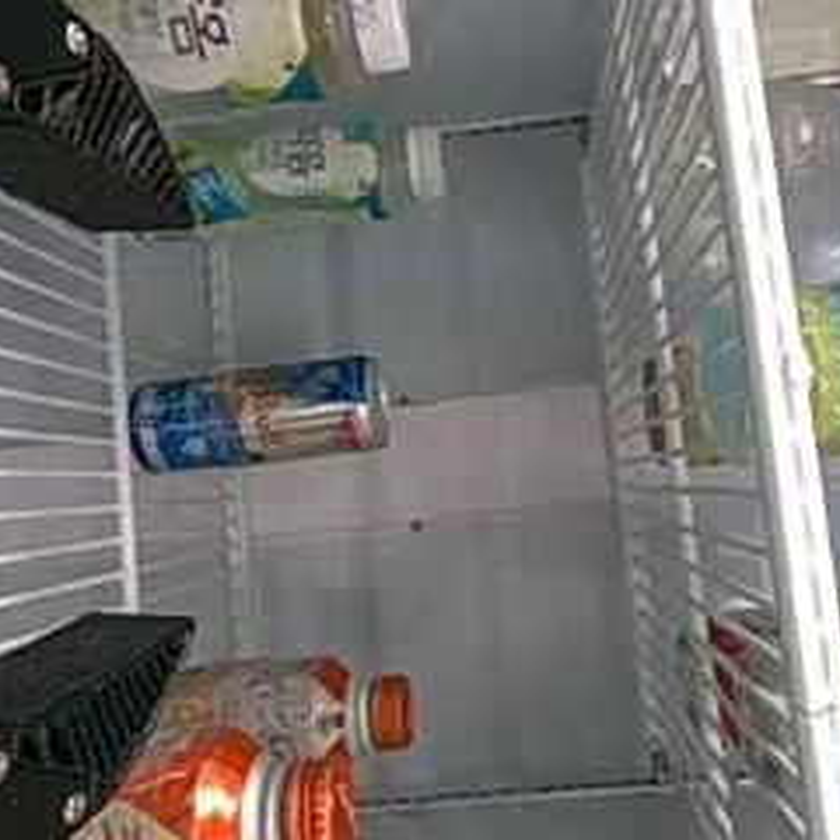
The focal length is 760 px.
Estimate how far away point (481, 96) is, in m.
0.497
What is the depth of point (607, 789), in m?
0.502
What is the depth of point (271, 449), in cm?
39.8
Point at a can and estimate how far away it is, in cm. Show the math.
Position in the image: (285, 411)
Opposite edges: (130, 433), (386, 399)
Size in the image = √((386 - 130)² + (433 - 399)²) = 258 px
Physical size ≈ 13.5 cm
Distance from the camera = focal length × physical size / size in the image = 760 × 13.5 / 258 = 39.8 cm
